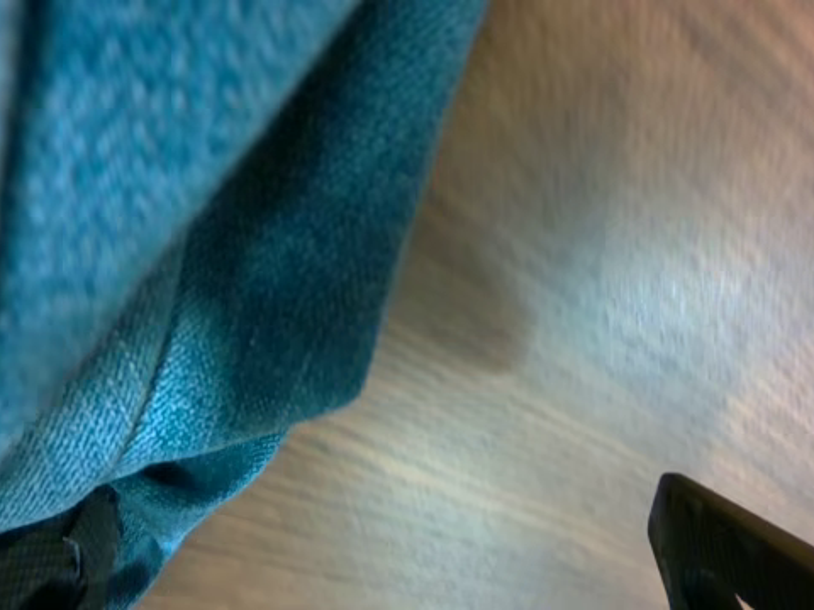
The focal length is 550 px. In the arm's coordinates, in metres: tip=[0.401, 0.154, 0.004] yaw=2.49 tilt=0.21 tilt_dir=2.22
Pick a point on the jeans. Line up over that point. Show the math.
Jeans: pixel (224, 226)
Where the gripper would land: (370, 439)
Gap right in the image ≈ -0.022 m
Gap up in the image ≈ 0.046 m
Image right, in the arm's axes = (cos(yaw), sin(yaw)) = (cos(2.49), sin(2.49)) = (-0.795, 0.606)
Image up, in the arm's axes = (-sin(yaw), cos(yaw)) = (-0.606, -0.795)
Move = gap right × image right + gap up × image up = -0.022 × (-0.795, 0.606) + 0.046 × (-0.606, -0.795) = (-0.010, -0.050) m
Target = tip + move = (0.401, 0.154) + (-0.010, -0.050) = (0.391, 0.104) m
Length of the move = √((-0.010)² + (-0.050)²) = 0.051 m
Lined up to begin with (within 0.02 m)? 0.051 ≥ 0.02, so no
